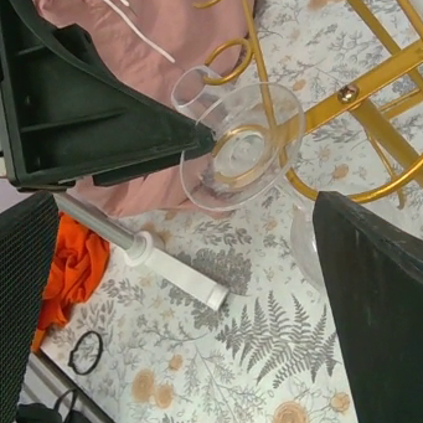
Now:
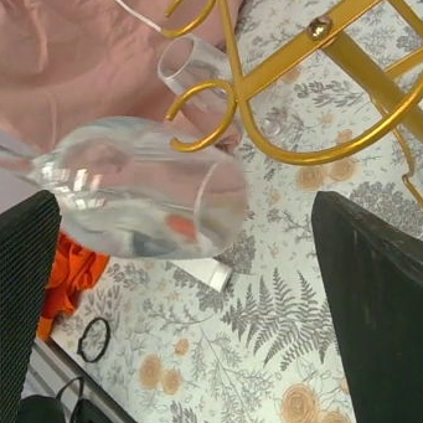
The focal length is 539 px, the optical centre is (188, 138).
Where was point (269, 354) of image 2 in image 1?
[262, 372]
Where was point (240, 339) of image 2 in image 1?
[233, 357]
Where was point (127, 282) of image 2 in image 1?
[121, 297]
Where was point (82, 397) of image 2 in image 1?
[73, 409]
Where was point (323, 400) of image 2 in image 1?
[313, 416]
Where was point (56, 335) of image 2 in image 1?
[46, 347]
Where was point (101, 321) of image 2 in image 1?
[93, 335]
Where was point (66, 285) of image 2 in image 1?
[60, 298]
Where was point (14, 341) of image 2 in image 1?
on the gripper
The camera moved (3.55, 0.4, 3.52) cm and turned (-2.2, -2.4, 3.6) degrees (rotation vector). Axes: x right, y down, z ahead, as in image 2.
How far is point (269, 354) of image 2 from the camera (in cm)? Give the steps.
Match in image 1: (262, 372)
Lens distortion: small
Corrected for the turn = (262, 372) rotated by (2.2, 2.4, -3.6) degrees = (298, 344)
Shift in x = 298 − 269 = 29 px
Pixels from centre = 298 − 188 = 110 px
Depth = (focal length × move right − pixels from centre × move ahead) ÷ shift = (539 × 3.55 − 110 × 3.52) ÷ 29 = (1913.45 − 387.2) ÷ 29 = 1526.25 ÷ 29 = 52.6 cm
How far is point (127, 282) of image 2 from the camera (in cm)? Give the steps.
Match in image 1: (121, 297)
Lens distortion: small
Corrected for the turn = (121, 297) rotated by (2.2, 2.4, -3.6) degrees = (154, 277)
Shift in x = 154 − 127 = 27 px
Pixels from centre = 154 − 188 = -34 px
Depth = (focal length × move right − pixels from centre × move ahead) ÷ shift = (539 × 3.55 − (-34) × 3.52) ÷ 27 = (1913.45 − (-119.68)) ÷ 27 = 2033.13 ÷ 27 = 75.3 cm
